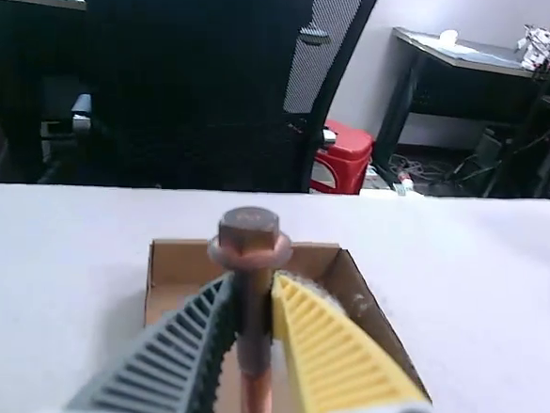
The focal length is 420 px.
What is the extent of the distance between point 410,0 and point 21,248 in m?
1.712

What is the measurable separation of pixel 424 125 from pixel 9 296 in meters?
1.949

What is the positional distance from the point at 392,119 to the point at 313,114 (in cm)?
109.8

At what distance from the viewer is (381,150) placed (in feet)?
6.069

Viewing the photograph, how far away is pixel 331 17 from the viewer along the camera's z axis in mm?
690

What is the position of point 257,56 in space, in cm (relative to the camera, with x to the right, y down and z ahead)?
(-3.0, -24.7, 70.2)

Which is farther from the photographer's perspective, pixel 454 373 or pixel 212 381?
pixel 454 373

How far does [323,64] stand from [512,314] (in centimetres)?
51.6

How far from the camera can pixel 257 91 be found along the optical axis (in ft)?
2.427

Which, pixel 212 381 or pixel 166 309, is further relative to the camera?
pixel 166 309

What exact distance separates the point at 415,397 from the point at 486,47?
195.0 centimetres

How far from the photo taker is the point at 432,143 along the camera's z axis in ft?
6.712

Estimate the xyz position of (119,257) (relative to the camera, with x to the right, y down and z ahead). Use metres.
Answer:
(-0.133, 0.043, 0.363)

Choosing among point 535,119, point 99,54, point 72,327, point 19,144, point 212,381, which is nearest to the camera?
point 212,381

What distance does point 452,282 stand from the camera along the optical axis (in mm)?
398

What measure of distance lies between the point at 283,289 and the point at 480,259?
0.383 meters

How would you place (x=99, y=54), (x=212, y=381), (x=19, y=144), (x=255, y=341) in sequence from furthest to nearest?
(x=19, y=144) > (x=99, y=54) > (x=255, y=341) > (x=212, y=381)

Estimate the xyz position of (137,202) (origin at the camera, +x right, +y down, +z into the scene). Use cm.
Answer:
(-14.1, -0.4, 43.4)

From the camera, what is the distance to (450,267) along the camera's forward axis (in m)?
0.418

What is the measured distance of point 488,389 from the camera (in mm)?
301

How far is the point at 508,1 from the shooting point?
67.48 inches

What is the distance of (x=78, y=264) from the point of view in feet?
1.141
